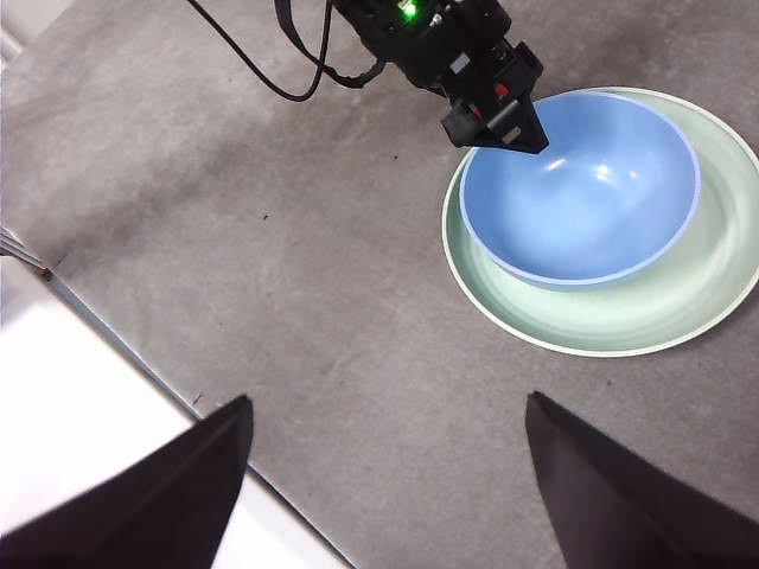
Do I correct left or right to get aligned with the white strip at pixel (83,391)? It's left for the white strip at pixel (83,391).
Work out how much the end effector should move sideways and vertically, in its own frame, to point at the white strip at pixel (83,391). Move the gripper 0.244 meters to the left and 0.164 meters down.
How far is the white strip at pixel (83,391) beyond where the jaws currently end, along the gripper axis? About 0.264 meters.
